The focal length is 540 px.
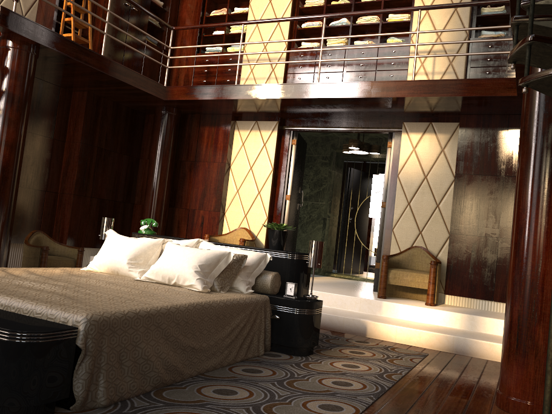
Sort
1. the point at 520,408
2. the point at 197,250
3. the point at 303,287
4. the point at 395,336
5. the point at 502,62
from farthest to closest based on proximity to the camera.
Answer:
the point at 502,62, the point at 395,336, the point at 303,287, the point at 197,250, the point at 520,408

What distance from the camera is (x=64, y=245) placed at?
5.72m

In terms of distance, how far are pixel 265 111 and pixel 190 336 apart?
400 cm

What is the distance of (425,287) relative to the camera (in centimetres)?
510

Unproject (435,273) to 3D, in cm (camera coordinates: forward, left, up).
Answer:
(503, -149, -62)

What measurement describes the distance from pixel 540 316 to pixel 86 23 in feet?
15.3

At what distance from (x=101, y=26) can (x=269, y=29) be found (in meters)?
1.99

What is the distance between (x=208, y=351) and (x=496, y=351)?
7.94 ft

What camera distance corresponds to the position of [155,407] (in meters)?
2.21

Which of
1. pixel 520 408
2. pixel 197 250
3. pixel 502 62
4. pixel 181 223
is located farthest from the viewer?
pixel 181 223

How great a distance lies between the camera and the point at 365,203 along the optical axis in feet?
25.8

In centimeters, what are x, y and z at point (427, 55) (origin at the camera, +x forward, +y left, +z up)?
(505, -143, 143)

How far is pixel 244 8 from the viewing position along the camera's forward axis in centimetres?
705

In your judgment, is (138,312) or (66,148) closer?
(138,312)

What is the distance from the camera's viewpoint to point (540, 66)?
2.34 m

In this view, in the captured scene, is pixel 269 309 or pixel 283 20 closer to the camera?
pixel 269 309

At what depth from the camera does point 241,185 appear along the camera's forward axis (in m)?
6.58

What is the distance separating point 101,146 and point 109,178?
420mm

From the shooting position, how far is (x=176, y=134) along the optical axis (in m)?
6.72

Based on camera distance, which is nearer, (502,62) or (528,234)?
(528,234)

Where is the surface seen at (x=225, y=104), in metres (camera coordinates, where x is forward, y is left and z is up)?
(6.16, 0.58, 1.18)

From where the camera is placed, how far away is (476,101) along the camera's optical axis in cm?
494

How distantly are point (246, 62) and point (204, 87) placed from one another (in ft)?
3.03
